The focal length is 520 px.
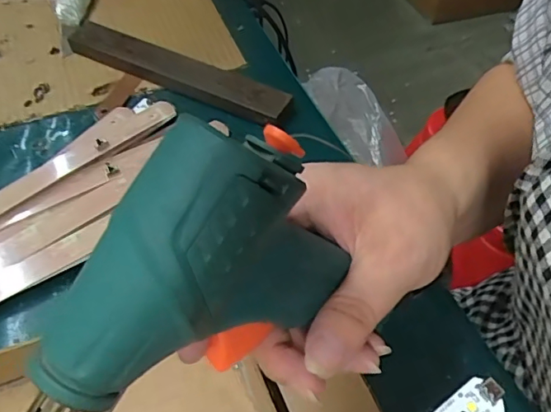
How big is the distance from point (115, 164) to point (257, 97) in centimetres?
12.4

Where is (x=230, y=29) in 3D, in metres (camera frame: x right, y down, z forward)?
(-0.043, -0.169, 0.495)

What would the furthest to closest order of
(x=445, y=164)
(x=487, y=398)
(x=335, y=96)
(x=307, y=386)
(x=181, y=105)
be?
(x=335, y=96) → (x=181, y=105) → (x=445, y=164) → (x=487, y=398) → (x=307, y=386)

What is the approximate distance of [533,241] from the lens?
218 millimetres

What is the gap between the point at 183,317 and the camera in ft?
0.471

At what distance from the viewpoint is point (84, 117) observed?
1.395ft

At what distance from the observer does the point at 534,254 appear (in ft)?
0.710

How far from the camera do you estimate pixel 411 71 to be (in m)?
1.741

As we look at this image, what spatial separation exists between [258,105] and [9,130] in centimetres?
20.0

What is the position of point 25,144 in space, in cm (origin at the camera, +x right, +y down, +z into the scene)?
(-19.6, -4.8, 40.5)

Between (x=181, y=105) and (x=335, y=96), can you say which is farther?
(x=335, y=96)

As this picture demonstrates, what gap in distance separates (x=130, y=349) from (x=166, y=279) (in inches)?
0.89

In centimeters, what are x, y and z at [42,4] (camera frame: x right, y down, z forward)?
(-23.3, -20.1, 51.6)

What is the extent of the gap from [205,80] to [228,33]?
0.090 m

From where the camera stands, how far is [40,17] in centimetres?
50.2

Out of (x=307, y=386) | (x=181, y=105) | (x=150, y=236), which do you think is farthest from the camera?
(x=181, y=105)

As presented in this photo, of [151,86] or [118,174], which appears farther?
[151,86]

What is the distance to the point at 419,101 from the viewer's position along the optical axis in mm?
1538

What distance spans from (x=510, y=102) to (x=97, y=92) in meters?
0.321

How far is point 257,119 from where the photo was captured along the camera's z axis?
16.06 inches

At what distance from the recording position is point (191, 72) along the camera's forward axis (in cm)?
42.7

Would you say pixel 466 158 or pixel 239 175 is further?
pixel 466 158

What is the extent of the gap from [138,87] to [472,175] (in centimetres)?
29.9
